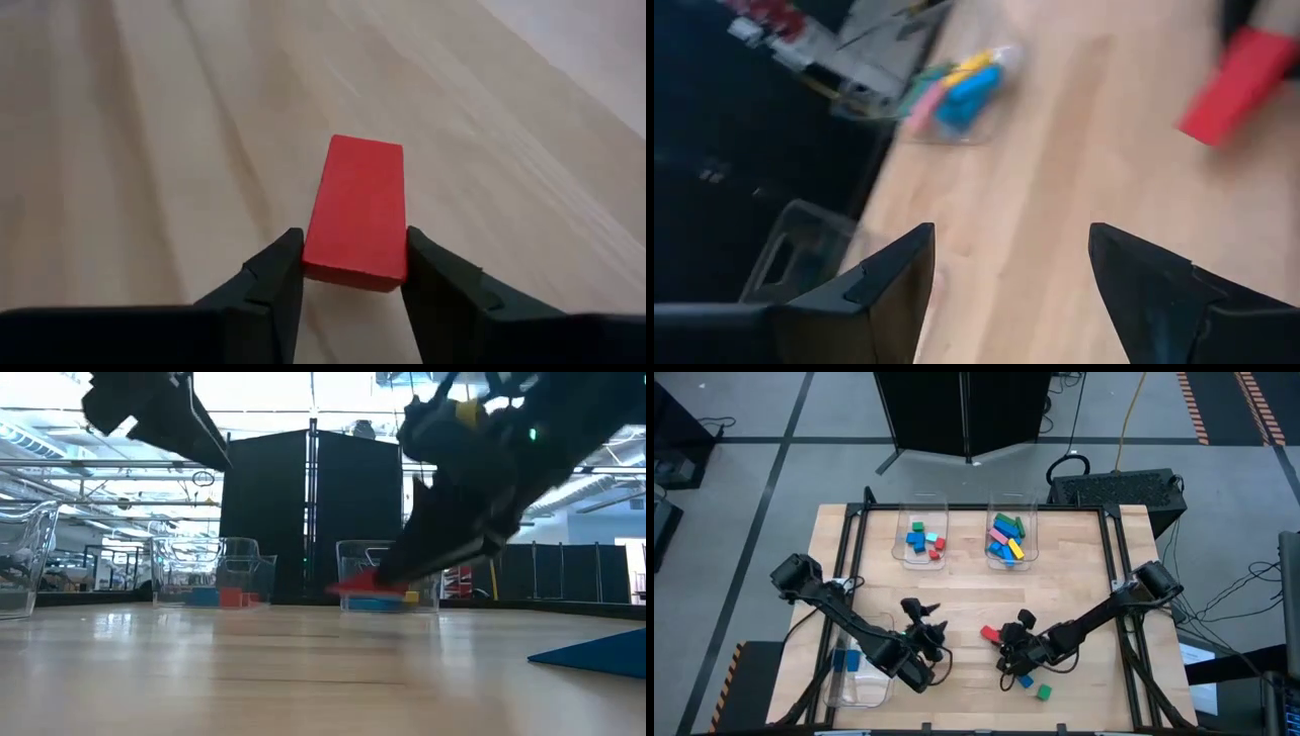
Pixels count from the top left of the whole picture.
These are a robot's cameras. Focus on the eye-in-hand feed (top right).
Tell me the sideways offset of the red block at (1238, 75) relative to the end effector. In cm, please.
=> right by 14.3 centimeters
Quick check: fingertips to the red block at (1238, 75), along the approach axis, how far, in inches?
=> 4.2 inches
